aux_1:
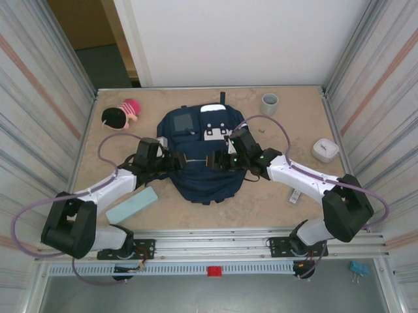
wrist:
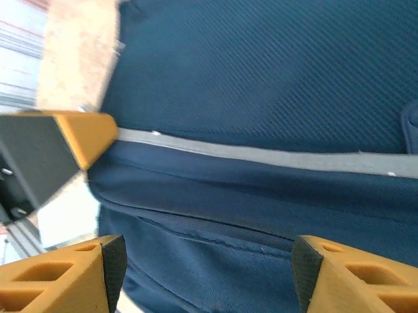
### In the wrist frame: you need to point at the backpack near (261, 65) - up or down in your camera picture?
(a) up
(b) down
a

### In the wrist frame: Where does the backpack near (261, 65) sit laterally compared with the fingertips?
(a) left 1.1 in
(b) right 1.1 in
b

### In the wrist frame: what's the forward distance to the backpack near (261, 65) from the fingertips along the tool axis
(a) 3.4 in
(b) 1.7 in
a

